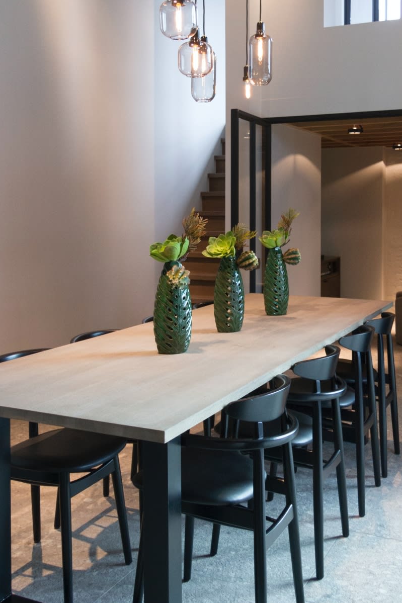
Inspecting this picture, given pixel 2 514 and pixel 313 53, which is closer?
pixel 2 514

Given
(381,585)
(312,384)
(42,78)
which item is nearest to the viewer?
(381,585)

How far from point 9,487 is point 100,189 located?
3.82 metres

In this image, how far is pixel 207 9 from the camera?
25.4ft

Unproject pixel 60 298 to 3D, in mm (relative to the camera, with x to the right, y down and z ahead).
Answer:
(-1088, -23, 5429)

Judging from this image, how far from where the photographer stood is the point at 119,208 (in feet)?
20.1

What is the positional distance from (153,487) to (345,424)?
6.47ft

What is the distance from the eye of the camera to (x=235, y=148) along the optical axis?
5.48 metres

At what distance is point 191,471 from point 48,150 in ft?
11.1

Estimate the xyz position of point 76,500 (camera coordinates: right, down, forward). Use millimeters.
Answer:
(-607, 965, 3506)

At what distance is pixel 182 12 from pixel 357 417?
205 cm

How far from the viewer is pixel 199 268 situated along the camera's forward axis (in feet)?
23.0

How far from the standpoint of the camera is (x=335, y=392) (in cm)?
281

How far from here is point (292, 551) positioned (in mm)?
2494

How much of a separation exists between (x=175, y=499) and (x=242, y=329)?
1.44 m

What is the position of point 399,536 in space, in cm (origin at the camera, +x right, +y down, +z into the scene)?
(84, 100, 310)

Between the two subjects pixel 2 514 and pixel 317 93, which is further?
pixel 317 93

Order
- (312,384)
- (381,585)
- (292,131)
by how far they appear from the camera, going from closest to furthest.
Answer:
(381,585), (312,384), (292,131)

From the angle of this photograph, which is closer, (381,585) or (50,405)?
(50,405)

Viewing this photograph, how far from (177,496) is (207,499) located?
0.17 metres

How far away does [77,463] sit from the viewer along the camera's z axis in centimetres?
253

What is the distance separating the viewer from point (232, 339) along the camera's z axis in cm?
318

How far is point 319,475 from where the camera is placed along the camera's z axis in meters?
2.81
